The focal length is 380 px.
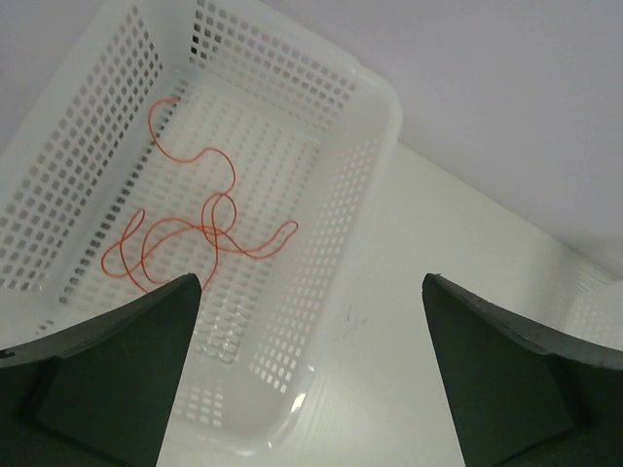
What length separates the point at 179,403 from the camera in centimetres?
29.6

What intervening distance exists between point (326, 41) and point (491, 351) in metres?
0.339

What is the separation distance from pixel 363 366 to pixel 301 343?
0.140 meters

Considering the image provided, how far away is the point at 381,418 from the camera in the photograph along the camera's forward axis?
42.4cm

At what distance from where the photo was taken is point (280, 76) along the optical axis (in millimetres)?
387

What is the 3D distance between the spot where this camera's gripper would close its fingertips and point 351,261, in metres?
0.183

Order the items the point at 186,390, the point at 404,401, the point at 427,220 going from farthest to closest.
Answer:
the point at 427,220
the point at 404,401
the point at 186,390

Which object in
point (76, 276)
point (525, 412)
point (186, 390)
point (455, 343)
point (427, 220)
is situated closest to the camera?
point (525, 412)

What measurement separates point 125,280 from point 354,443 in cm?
29.3

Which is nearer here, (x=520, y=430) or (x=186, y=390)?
(x=520, y=430)

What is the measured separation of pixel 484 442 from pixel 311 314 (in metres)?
0.234

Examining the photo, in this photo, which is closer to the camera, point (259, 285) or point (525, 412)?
point (525, 412)

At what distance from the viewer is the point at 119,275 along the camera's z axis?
362 mm

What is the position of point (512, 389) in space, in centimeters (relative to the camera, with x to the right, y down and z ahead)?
(4.4, 3.3, 8.3)

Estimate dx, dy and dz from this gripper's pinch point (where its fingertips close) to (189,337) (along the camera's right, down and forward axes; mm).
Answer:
(-44, 18, -11)

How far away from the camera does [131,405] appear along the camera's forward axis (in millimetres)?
96

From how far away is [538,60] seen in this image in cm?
29.5

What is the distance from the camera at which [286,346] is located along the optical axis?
0.333 meters

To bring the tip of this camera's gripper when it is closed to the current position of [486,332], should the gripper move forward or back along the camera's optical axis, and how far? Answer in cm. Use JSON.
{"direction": "back", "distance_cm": 5.4}

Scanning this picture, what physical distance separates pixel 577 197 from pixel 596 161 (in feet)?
0.240

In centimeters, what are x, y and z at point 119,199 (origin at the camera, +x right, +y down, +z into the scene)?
(-19.2, -3.9, 37.6)

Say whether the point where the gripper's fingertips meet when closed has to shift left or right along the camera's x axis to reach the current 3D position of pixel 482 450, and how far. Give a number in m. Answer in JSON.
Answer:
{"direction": "right", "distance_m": 0.046}

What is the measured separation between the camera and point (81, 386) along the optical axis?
75mm

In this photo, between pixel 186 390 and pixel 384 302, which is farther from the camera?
pixel 384 302

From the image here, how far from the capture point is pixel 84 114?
30.5cm

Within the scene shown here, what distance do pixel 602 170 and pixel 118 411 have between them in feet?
1.484

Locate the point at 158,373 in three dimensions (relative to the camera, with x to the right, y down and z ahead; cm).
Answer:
(-4.5, 3.9, 11.0)
